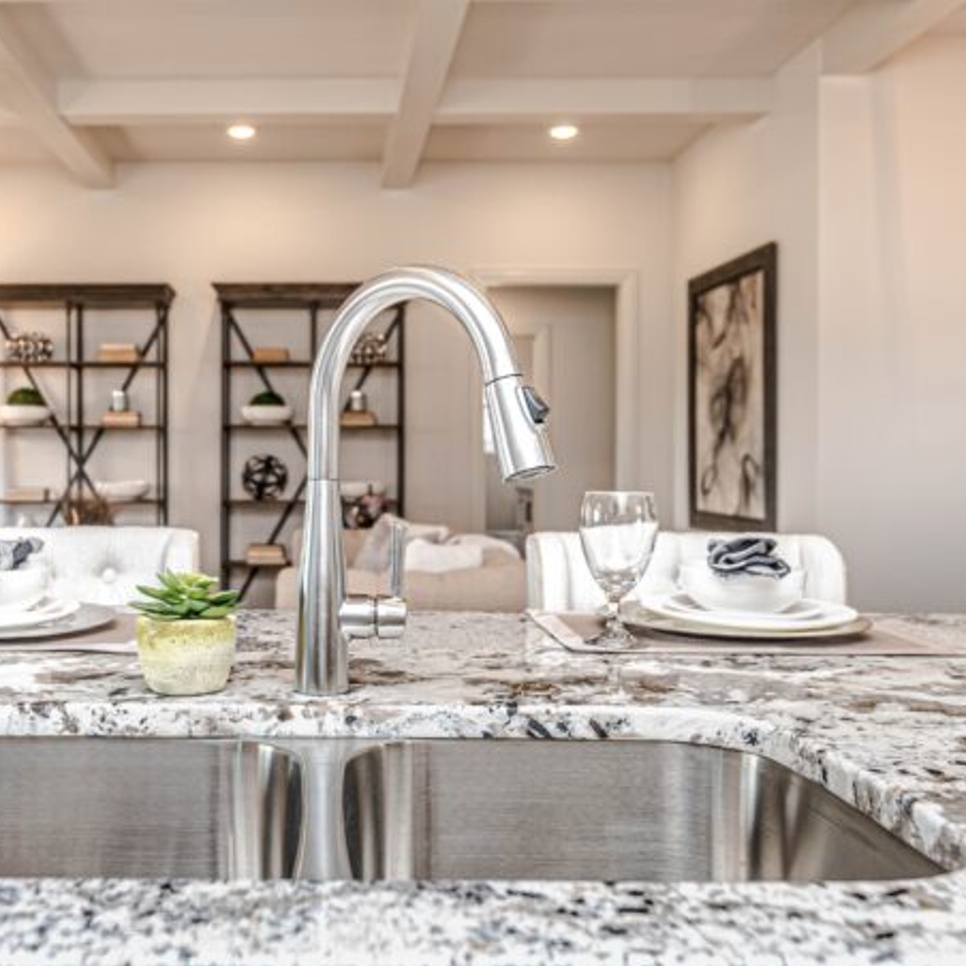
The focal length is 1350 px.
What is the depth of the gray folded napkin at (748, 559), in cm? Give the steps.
Edge pixels: (706, 560), (790, 564)
True size ≈ 9.7 cm
Size in pixels = sqrt((790 - 706)^2 + (564 - 560)^2) = 84 px
Depth = focal length * true size / size in pixels = 1350 * 9.7 / 84 = 155.9 cm
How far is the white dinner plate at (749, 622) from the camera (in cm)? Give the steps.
Edge pixels: (629, 612), (870, 624)
True size ≈ 26.6 cm
Size in pixels = sqrt((870 - 629)^2 + (624 - 612)^2) = 241 px
Depth = focal length * true size / size in pixels = 1350 * 26.6 / 241 = 149.0 cm
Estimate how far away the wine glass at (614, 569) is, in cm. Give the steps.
Edge pixels: (618, 490), (618, 649)
True size ≈ 16.2 cm
Size in pixels = 649 - 490 = 159 px
Depth = focal length * true size / size in pixels = 1350 * 16.2 / 159 = 137.5 cm
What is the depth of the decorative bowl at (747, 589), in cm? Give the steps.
Edge pixels: (677, 582), (803, 594)
True size ≈ 14.5 cm
Size in pixels = sqrt((803 - 677)^2 + (594 - 582)^2) = 127 px
Depth = focal length * true size / size in pixels = 1350 * 14.5 / 127 = 154.1 cm
